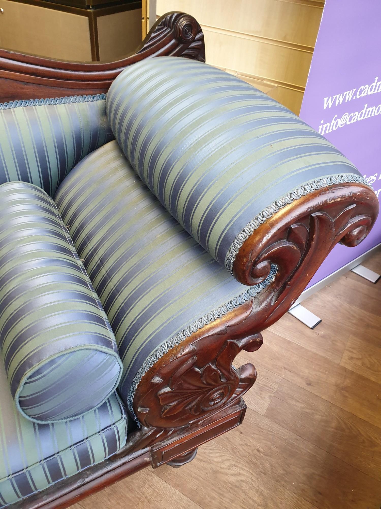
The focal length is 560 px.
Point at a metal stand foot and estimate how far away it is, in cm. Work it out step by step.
Location: (304, 316)
Endpoints: (291, 308), (318, 324)
Apparent size = sqrt((318 - 291)^2 + (324 - 308)^2) = 31 px
Physical size ≈ 9.9 cm
Depth = focal length * physical size / apparent size = 560 * 9.9 / 31 = 178.8 cm
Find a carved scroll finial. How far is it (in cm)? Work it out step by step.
Location: (179, 35)
Endpoints: (151, 29), (203, 43)
Apparent size = sqrt((203 - 151)^2 + (43 - 29)^2) = 54 px
Physical size ≈ 12.6 cm
Depth = focal length * physical size / apparent size = 560 * 12.6 / 54 = 130.7 cm
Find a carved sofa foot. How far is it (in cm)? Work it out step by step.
Location: (183, 459)
Endpoints: (166, 464), (197, 448)
Apparent size = sqrt((197 - 166)^2 + (464 - 448)^2) = 35 px
Physical size ≈ 7.9 cm
Depth = focal length * physical size / apparent size = 560 * 7.9 / 35 = 126.4 cm
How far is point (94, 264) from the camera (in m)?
1.100
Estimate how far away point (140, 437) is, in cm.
101.8
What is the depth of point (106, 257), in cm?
108.1
